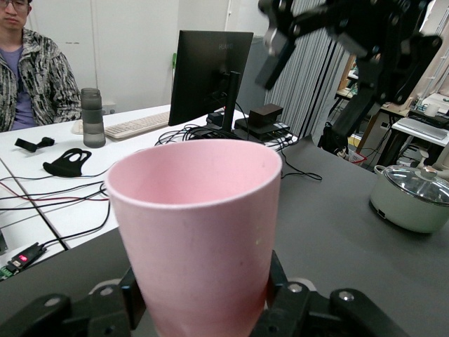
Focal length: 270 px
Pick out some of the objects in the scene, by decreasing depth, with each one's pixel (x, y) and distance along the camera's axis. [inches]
silver laptop: [418, 126]; 81.7 in
black box: [273, 130]; 53.0 in
black box: [267, 114]; 52.6 in
black plastic part: [216, 118]; 52.3 in
white keyboard: [129, 128]; 46.7 in
black plastic part: [233, 79]; 41.4 in
gray water bottle: [94, 137]; 40.2 in
black computer monitor: [210, 67]; 39.1 in
black plastic part: [46, 141]; 38.4 in
black plastic part: [69, 164]; 35.9 in
black plastic part: [3, 246]; 23.1 in
black plastic part: [22, 260]; 22.7 in
black plastic part: [271, 70]; 10.5 in

